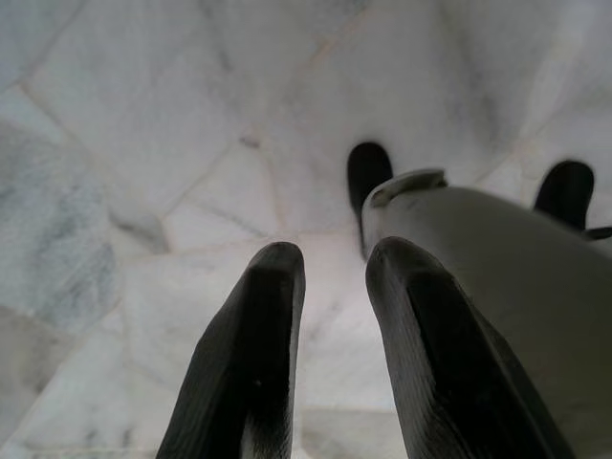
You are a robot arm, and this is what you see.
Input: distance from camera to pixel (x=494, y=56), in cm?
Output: Roughly 59.6 centimetres
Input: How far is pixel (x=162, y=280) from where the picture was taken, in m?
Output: Roughly 0.696 metres
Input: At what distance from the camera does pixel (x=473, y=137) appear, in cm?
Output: Roughly 60.6 centimetres
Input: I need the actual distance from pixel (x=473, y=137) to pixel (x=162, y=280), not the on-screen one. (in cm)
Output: Roughly 57.8 centimetres
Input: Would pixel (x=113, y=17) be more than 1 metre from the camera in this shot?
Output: No
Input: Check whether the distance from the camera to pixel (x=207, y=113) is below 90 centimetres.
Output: Yes
